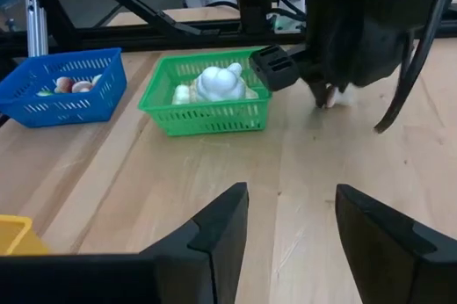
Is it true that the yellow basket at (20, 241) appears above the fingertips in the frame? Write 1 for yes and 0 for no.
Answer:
0
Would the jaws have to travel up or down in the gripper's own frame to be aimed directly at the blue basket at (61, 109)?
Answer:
down
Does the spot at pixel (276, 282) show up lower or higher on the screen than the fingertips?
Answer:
lower
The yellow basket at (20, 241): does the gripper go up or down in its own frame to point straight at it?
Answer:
down
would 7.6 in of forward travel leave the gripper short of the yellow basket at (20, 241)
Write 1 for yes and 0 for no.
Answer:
0
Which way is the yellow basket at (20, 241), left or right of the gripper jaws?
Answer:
left
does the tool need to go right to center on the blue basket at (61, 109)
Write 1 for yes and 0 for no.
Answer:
0
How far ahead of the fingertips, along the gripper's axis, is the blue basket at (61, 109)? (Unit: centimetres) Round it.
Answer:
28
